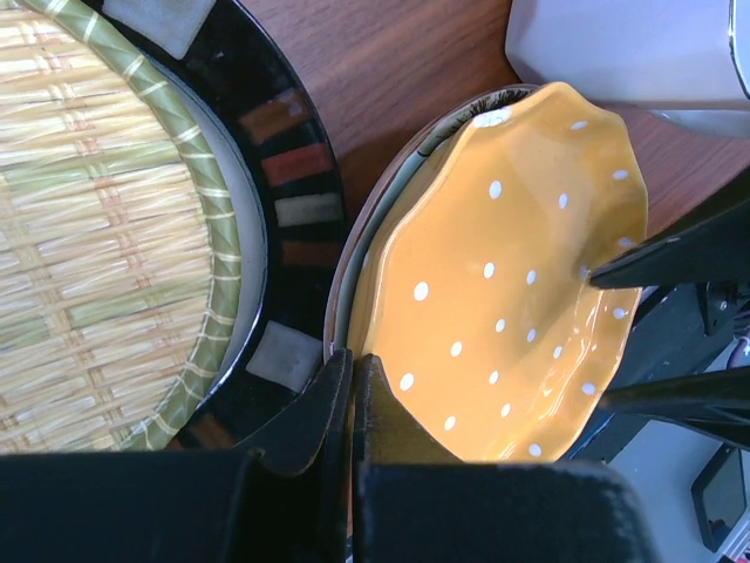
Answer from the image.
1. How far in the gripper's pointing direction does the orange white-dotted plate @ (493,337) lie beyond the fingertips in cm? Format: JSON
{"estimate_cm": 4.6}
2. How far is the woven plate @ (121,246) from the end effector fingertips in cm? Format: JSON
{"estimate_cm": 8.6}
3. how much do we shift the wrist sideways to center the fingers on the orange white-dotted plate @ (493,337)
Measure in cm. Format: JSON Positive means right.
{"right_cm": 6.1}
